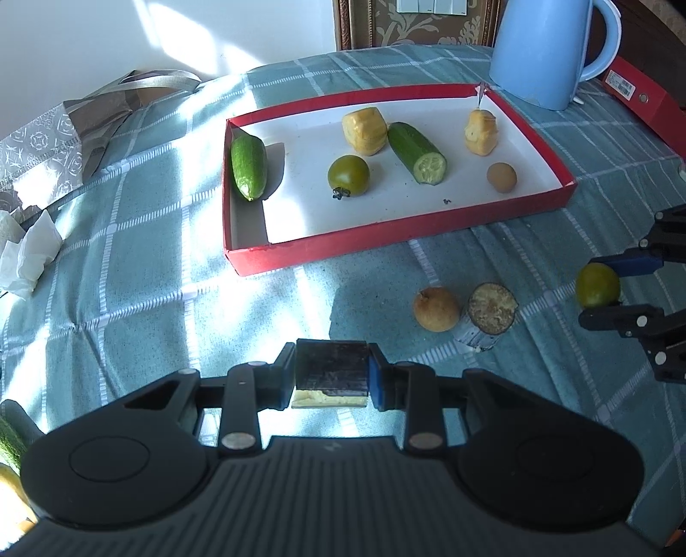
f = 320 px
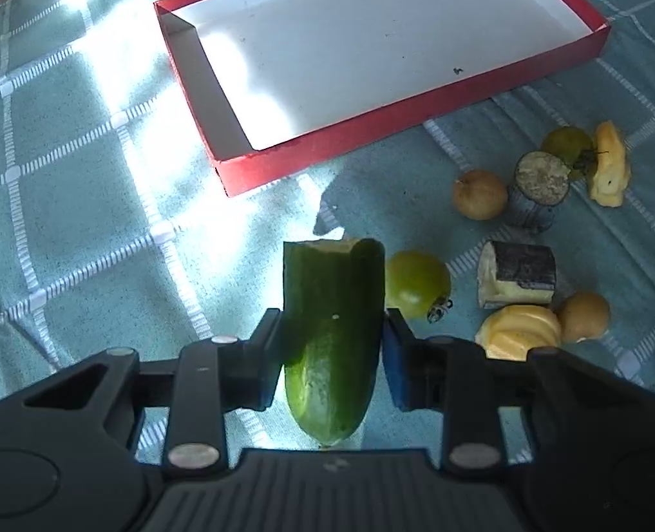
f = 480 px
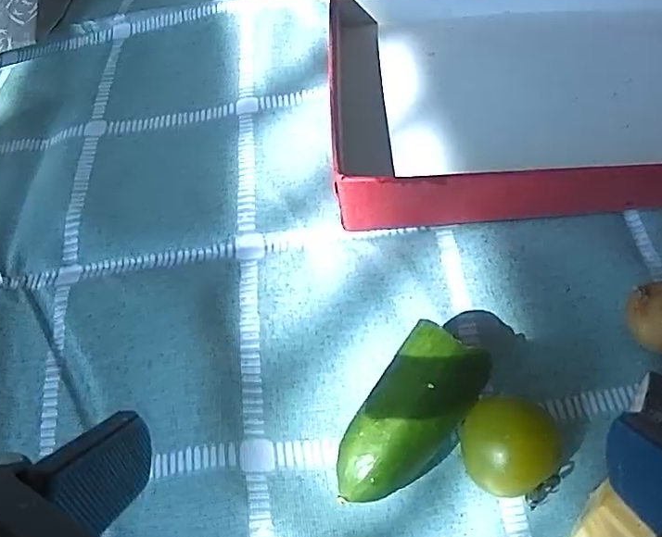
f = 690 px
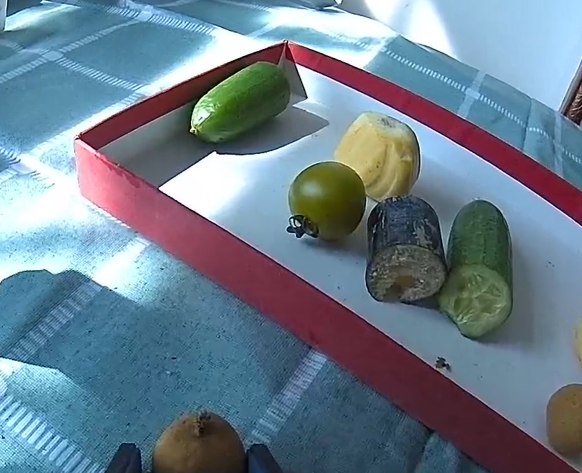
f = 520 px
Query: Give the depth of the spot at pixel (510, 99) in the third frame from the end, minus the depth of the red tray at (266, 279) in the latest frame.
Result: 4.3 in
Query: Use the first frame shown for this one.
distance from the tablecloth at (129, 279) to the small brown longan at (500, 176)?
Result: 13.5 in
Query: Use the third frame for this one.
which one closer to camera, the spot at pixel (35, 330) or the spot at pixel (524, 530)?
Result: the spot at pixel (524, 530)
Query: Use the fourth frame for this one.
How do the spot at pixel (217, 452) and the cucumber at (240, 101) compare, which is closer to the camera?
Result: the spot at pixel (217, 452)
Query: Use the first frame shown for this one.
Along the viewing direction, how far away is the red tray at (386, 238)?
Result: 9.1 in
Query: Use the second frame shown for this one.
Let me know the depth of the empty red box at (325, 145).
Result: 10.4 in
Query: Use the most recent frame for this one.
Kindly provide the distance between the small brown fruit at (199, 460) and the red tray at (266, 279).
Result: 3.0 in
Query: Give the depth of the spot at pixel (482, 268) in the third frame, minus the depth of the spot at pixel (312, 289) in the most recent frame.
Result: 4.5 in
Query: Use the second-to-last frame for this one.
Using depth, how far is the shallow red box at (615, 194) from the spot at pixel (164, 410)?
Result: 8.4 in
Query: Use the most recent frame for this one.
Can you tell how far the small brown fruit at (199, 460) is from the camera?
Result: 5.2 in
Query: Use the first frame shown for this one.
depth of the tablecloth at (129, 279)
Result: 9.5 in
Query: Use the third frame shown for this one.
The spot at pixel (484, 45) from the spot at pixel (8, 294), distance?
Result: 11.7 in
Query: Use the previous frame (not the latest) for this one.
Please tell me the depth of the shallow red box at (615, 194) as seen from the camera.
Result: 11.4 in
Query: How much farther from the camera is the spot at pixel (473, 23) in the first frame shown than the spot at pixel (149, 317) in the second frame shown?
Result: 10.5 in
